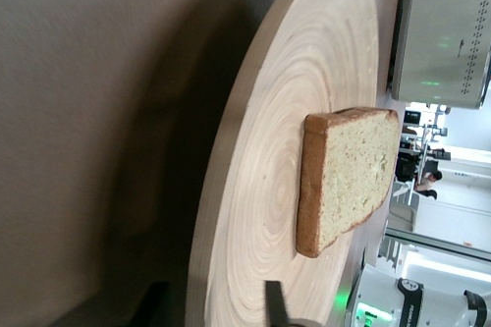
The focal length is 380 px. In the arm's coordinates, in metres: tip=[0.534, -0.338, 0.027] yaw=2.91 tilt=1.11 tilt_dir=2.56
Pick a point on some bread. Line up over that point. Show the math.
Bread: pixel (349, 144)
Spot straight below the gripper: (160, 280)
Gap right in the picture ≈ 0.183 m
Gap up in the picture ≈ 0.011 m
Picture right, in the arm's axes = (cos(yaw), sin(yaw)) = (cos(2.91), sin(2.91)) = (-0.973, 0.230)
Picture up, in the arm's axes = (-sin(yaw), cos(yaw)) = (-0.230, -0.973)
Move = gap right × picture right + gap up × picture up = 0.183 × (-0.973, 0.230) + 0.011 × (-0.230, -0.973) = (-0.181, 0.031) m
Goal = tip + move = (0.534, -0.338) + (-0.181, 0.031) = (0.353, -0.307) m
Length of the move = √((-0.181)² + 0.031²) = 0.184 m
Already lined up (within 0.02 m)? 0.184 ≥ 0.02, so no
